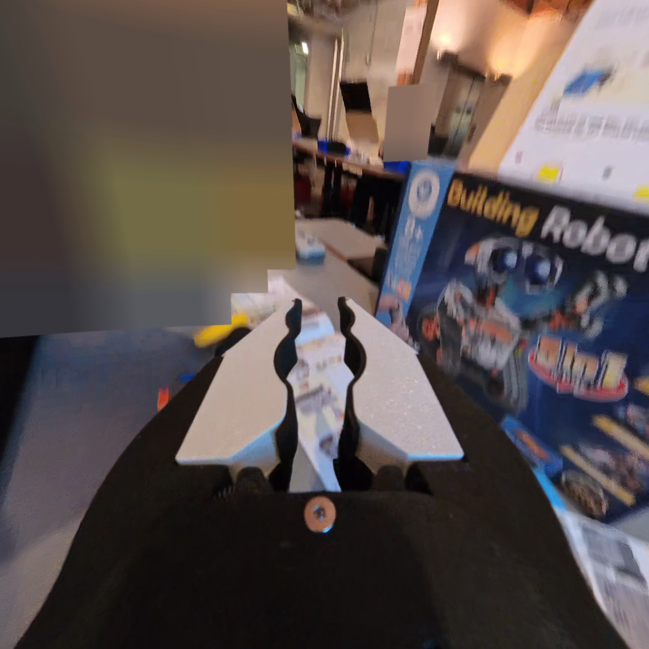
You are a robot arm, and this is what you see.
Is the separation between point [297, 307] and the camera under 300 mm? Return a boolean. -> True
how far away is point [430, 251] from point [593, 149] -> 185 mm.
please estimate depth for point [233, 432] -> 69 mm.
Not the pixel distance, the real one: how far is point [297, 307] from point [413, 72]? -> 3796 mm.
